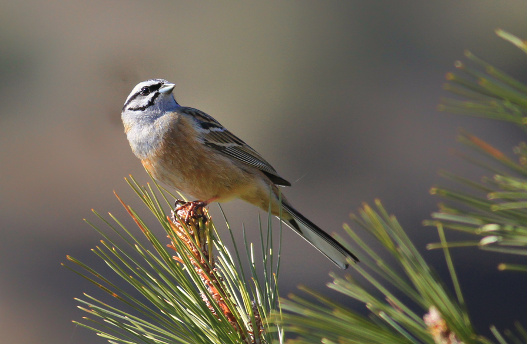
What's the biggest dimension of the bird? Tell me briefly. At full length, the bird measures close to 153 millimetres.
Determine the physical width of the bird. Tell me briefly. Edge to edge, the bird spans 41 millimetres.
